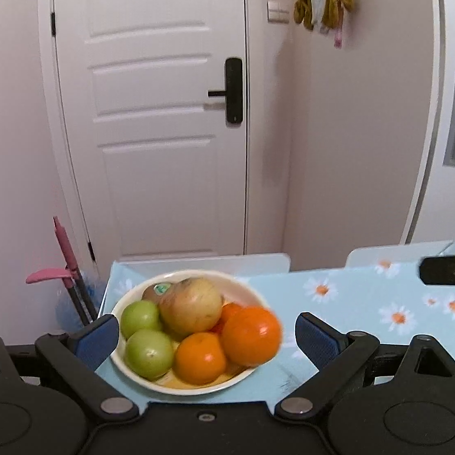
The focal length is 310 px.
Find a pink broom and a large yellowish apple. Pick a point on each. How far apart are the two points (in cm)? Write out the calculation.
Pink broom: pixel (66, 247), depth: about 53.5 cm
Large yellowish apple: pixel (191, 307), depth: about 32.4 cm
Offset in the image plane: about 25.9 cm
Depth offset = 53.5 - 32.4 = 21.1 cm
Total distance = sqrt(offset in the image plane^2 + depth offset^2) = sqrt(25.9^2 + 21.1^2) = 33.4 cm
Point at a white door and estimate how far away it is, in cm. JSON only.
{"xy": [162, 129], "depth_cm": 116.8}
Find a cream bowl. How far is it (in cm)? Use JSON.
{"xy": [237, 290], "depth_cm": 41.5}
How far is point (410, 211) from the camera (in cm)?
51.9
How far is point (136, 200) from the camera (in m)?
1.330
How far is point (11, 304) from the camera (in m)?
0.808
